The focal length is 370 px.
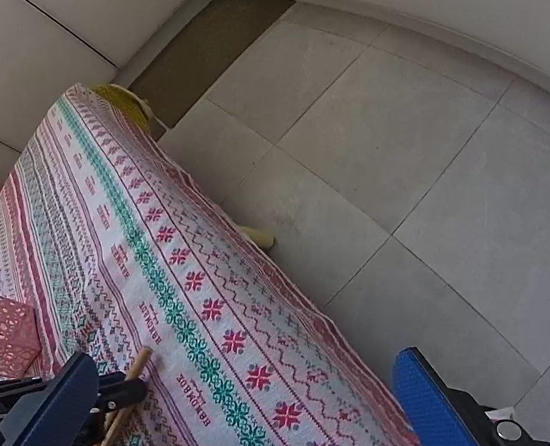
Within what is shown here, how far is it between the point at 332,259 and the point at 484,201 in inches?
9.58

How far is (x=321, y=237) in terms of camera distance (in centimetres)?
56.7

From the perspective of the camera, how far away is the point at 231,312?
222 millimetres

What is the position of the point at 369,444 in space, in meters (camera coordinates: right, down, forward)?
(0.051, 0.112, 0.160)

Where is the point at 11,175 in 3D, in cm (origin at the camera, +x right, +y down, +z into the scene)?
(-48.1, -9.9, 54.6)

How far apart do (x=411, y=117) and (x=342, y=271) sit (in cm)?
28.3

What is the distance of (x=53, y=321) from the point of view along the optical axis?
1.059ft

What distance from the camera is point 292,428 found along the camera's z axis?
0.172 meters

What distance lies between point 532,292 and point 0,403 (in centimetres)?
56.8

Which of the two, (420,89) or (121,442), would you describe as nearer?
(121,442)

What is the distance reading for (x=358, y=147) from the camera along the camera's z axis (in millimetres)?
593

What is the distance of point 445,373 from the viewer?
408mm

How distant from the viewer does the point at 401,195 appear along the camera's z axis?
527 millimetres

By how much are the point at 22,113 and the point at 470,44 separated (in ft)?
3.725

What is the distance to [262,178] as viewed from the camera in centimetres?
66.7

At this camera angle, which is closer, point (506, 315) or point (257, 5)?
point (506, 315)

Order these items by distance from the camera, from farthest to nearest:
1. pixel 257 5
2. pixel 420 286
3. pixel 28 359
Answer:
pixel 257 5 → pixel 420 286 → pixel 28 359
